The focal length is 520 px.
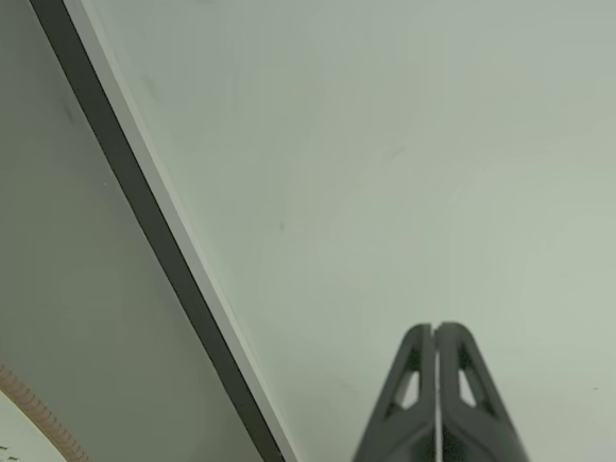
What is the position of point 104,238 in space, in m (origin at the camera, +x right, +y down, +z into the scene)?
(-0.251, 0.013, 0.728)

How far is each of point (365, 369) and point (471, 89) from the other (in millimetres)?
446

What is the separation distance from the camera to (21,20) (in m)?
0.676

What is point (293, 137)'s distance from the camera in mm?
672

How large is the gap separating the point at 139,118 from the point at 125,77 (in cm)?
4.9

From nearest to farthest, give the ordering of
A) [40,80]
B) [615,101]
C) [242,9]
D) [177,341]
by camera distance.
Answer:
[615,101], [242,9], [40,80], [177,341]

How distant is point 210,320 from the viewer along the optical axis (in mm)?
829

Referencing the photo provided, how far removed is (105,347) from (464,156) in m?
0.501

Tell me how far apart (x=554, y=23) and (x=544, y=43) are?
2.1 centimetres

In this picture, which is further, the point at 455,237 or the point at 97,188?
the point at 97,188

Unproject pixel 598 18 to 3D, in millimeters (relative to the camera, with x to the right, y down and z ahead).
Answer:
(299, -224, 514)

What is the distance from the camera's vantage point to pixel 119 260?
0.743 meters

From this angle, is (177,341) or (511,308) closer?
(511,308)

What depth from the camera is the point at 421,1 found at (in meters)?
0.564

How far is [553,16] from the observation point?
0.527 m

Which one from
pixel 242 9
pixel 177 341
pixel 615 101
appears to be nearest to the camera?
pixel 615 101

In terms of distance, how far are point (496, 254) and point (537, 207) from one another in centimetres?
8.3

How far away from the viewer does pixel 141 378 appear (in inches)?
29.00

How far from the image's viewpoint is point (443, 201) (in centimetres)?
64.7

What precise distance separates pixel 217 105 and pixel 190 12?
10.2cm

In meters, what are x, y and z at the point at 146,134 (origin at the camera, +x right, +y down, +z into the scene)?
(-0.195, -0.117, 0.725)

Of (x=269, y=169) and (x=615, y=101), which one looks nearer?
(x=615, y=101)

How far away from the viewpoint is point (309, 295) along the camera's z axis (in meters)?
0.769
